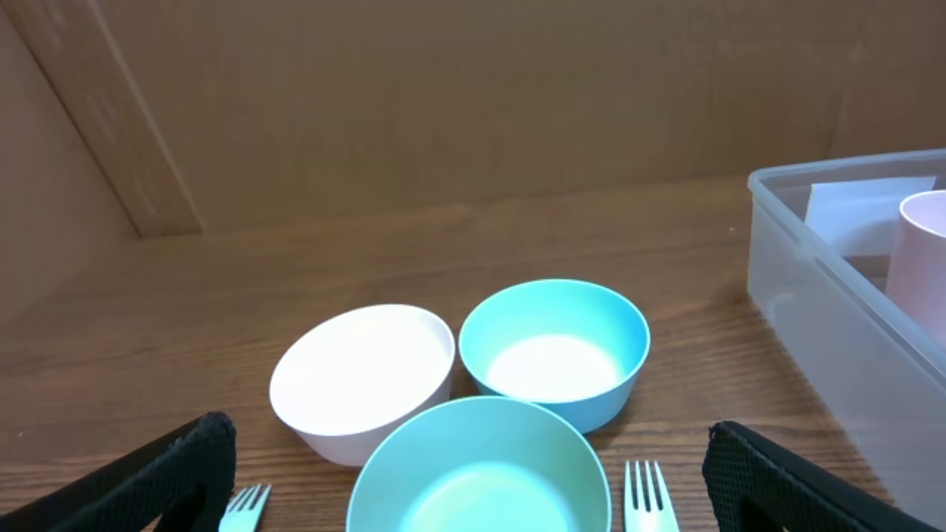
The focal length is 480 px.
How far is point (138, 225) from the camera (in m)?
0.653
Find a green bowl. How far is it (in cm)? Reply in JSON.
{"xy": [488, 466], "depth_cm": 27.3}
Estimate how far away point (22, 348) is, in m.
0.473
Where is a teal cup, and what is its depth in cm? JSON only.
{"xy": [556, 333], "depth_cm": 37.0}
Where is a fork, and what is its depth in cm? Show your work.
Pixel: (642, 500)
Edges: (624, 496), (670, 496)
Size in the image = 670 − 624 = 46 px
Real size ≈ 2.3 cm
Depth = focal length × real size ÷ size in the image = 480 × 2.3 ÷ 46 = 24.0 cm
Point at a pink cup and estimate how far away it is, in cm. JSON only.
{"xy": [918, 259], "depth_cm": 28.4}
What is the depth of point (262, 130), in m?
0.575
